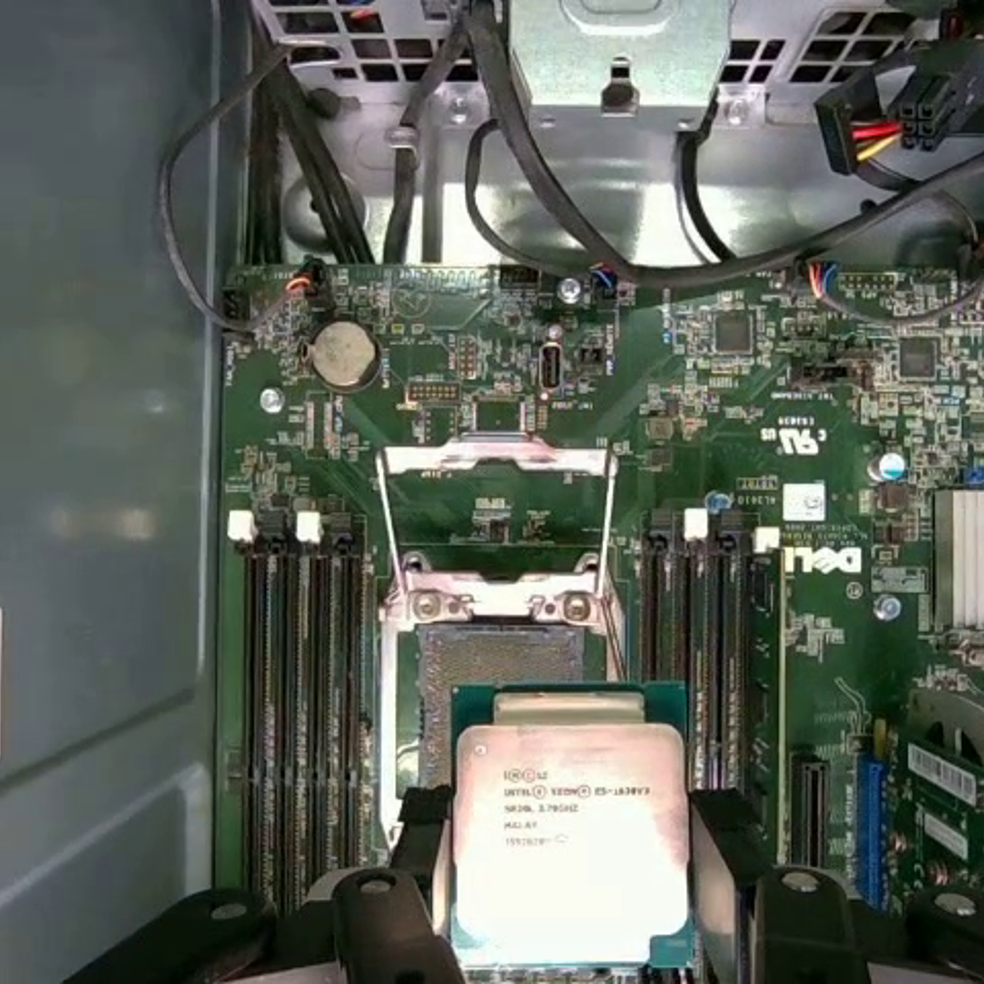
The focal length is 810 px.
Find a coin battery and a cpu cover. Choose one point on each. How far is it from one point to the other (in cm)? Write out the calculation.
Coin battery: at (343, 355), depth ≈ 25.4 cm
Cpu cover: at (462, 458), depth ≈ 25.6 cm
Difference in the image plane ≈ 4.9 cm
Depth difference = 25.6 - 25.4 = 0.2 cm
Total distance = sqrt(difference in the image plane^2 + depth difference^2) = sqrt(4.9^2 + 0.2^2) = 4.9 cm
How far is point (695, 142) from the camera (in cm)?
26.2
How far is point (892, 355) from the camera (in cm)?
25.6
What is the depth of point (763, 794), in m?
0.247
